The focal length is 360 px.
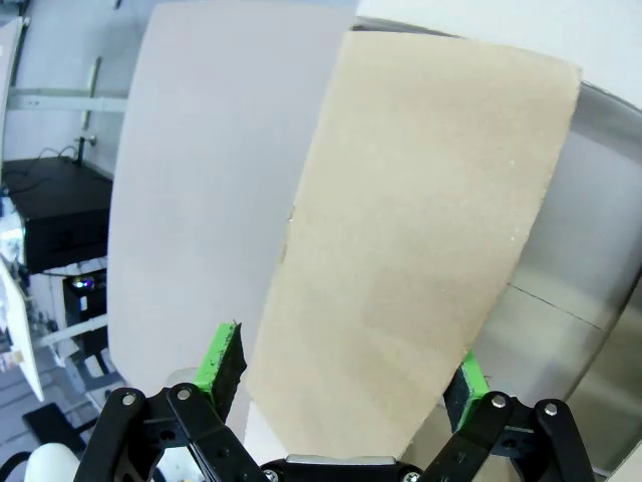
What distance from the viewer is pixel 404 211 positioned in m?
0.143

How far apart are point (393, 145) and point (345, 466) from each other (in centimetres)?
12.0

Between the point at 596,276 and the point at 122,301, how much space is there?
0.578 metres

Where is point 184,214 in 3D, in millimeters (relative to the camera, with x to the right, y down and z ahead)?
(-156, -37, 393)

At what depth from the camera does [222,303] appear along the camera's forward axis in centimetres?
38.7

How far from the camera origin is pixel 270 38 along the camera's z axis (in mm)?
302

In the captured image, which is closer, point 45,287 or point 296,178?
point 296,178

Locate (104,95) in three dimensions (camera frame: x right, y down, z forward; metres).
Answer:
(-1.330, -0.926, 1.829)

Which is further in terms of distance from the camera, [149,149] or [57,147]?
[57,147]

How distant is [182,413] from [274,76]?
0.299 metres

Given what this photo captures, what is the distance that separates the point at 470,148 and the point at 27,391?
391.8 cm

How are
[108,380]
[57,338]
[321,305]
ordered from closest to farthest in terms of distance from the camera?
1. [321,305]
2. [57,338]
3. [108,380]

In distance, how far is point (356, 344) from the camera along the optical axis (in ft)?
0.538

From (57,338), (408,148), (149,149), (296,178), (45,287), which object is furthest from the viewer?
(45,287)

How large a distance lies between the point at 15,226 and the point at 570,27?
160.4 centimetres

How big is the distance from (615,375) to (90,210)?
163.6 cm

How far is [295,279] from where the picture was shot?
198 mm

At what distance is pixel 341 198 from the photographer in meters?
0.170

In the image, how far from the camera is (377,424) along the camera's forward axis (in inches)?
6.07

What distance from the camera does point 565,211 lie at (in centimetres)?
21.5

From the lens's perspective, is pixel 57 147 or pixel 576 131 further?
pixel 57 147

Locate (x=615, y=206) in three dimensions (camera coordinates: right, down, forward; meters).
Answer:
(0.206, -0.028, 0.195)

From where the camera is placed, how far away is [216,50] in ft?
1.094
